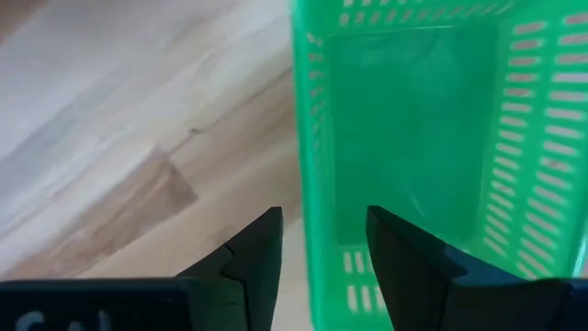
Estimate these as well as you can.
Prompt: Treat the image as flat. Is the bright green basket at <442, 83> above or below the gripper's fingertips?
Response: above

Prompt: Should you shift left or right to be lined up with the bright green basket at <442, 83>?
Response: right

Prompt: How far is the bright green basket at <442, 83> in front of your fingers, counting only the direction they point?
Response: 66 mm

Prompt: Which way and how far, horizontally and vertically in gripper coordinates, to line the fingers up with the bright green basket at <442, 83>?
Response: 67 mm to the right and 44 mm up

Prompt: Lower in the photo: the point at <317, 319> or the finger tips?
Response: the point at <317, 319>

